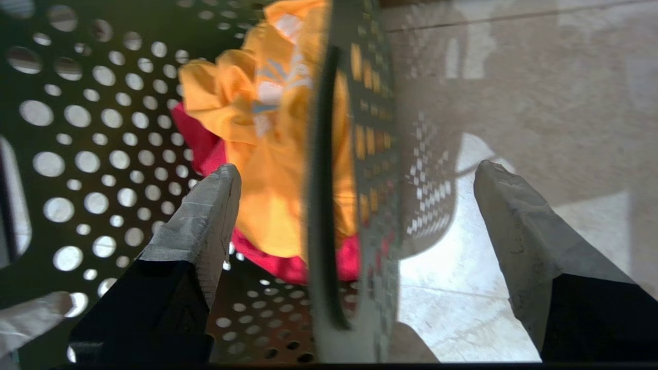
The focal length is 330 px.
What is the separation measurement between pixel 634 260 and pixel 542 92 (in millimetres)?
212

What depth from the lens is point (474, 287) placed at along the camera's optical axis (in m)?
0.429

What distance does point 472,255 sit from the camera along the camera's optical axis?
1.391ft

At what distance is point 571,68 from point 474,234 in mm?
216

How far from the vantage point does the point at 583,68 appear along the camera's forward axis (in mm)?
358

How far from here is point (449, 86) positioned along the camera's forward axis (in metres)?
0.405

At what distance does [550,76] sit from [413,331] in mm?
365

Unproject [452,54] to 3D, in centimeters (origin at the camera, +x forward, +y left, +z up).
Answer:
(39.9, -14.6, 15.9)

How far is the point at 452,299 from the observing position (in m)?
0.441

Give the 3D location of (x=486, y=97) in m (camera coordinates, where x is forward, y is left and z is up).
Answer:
(0.393, -0.185, 0.105)

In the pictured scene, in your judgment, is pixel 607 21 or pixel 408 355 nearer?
pixel 607 21

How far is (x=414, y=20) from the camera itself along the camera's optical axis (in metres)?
0.407

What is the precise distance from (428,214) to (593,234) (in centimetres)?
18.2

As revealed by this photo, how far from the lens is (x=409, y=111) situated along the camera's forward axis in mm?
425

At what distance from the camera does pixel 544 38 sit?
366 millimetres

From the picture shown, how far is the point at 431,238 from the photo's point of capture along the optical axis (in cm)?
43.8

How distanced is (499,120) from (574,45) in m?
0.105

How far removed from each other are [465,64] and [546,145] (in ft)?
0.436

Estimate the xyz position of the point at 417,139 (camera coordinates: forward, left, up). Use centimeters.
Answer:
(42.6, -11.1, 6.0)
